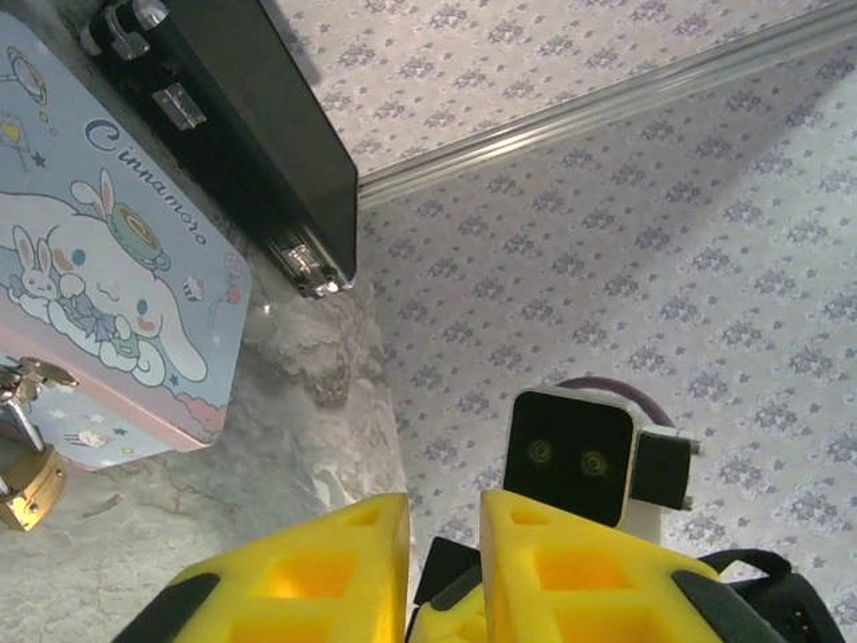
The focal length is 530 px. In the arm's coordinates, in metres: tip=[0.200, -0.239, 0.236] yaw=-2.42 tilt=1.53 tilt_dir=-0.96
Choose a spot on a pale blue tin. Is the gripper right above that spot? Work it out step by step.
Pale blue tin: pixel (109, 268)
Going straight down, the gripper lands: left of the picture
Gap right in the picture ≈ -0.028 m (measured in the arm's xy plane; from this camera angle, the point appears right of the landing spot)
Gap up in the picture ≈ 0.145 m
Picture right, in the arm's axes = (cos(yaw), sin(yaw)) = (cos(-2.42), sin(-2.42)) = (-0.751, -0.661)
Picture up, in the arm's axes = (-sin(yaw), cos(yaw)) = (0.661, -0.751)
Move = gap right × picture right + gap up × picture up = -0.028 × (-0.751, -0.661) + 0.145 × (0.661, -0.751) = (0.117, -0.090) m
New position = tip + move = (0.200, -0.239) + (0.117, -0.090) = (0.317, -0.329) m
Length of the move = √(0.117² + (-0.090)²) = 0.148 m
Lined up (within 0.02 m)? 0.148 ≥ 0.02, so no
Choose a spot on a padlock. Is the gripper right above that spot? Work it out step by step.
Padlock: pixel (27, 486)
Going straight down, the gripper lands: left of the picture
Gap right in the picture ≈ 0.033 m
Gap up in the picture ≈ 0.087 m
Picture right, in the arm's axes = (cos(yaw), sin(yaw)) = (cos(-2.42), sin(-2.42)) = (-0.751, -0.661)
Picture up, in the arm's axes = (-sin(yaw), cos(yaw)) = (0.661, -0.751)
Move = gap right × picture right + gap up × picture up = 0.033 × (-0.751, -0.661) + 0.087 × (0.661, -0.751) = (0.033, -0.087) m
New position = tip + move = (0.200, -0.239) + (0.033, -0.087) = (0.233, -0.326) m
Length of the move = √(0.033² + (-0.087)²) = 0.093 m
Lined up (within 0.02 m)? 0.093 ≥ 0.02, so no
